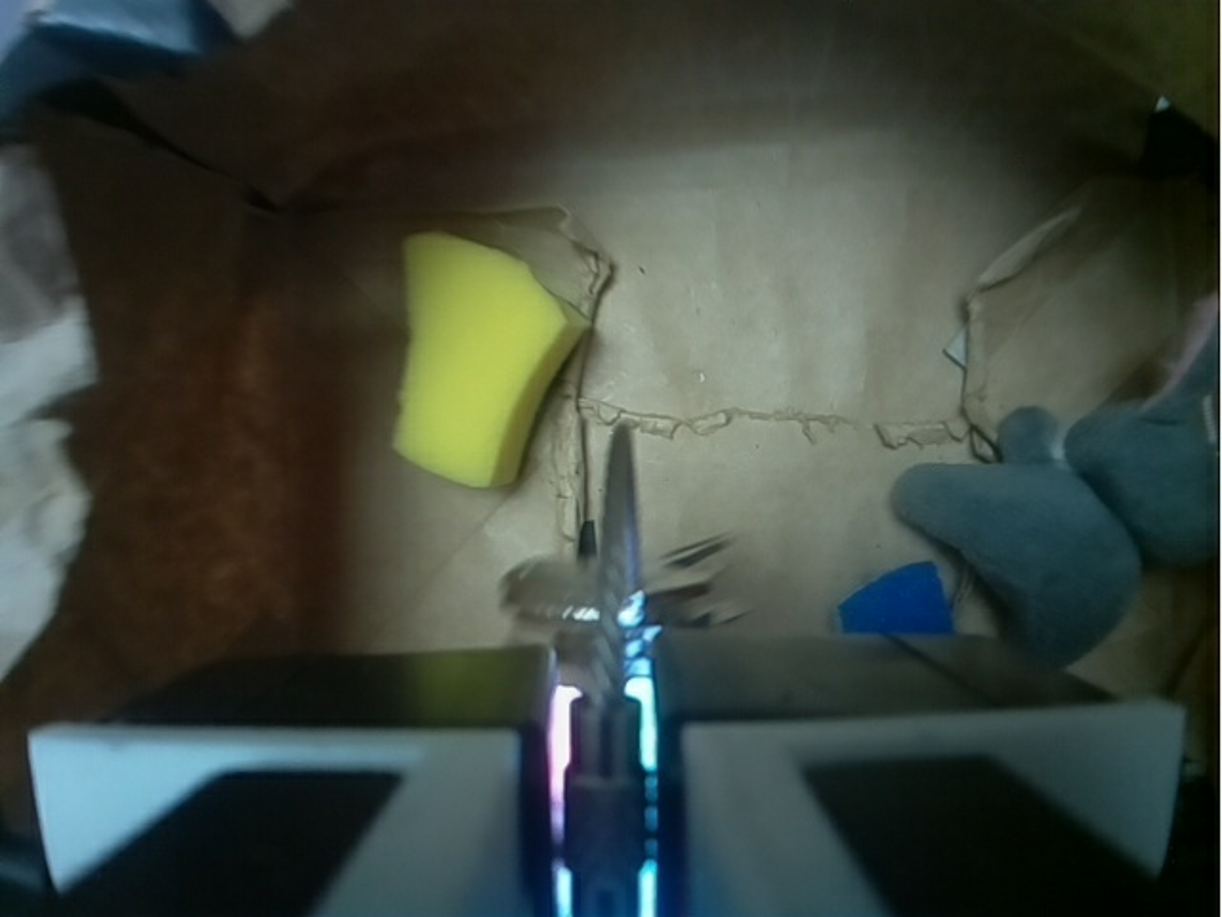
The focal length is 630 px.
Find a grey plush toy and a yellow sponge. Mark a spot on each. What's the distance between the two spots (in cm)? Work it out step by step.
Grey plush toy: at (1054, 530), depth ≈ 12.9 cm
Yellow sponge: at (493, 335), depth ≈ 14.4 cm
Gap across the image ≈ 12.9 cm
Depth gap = 14.4 - 12.9 = 1.5 cm
Straight-line distance = √(gap across the image² + depth gap²) = √(12.9² + 1.5²) = 13.0 cm
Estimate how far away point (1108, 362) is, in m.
0.150
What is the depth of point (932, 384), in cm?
16.0
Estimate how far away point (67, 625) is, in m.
0.120
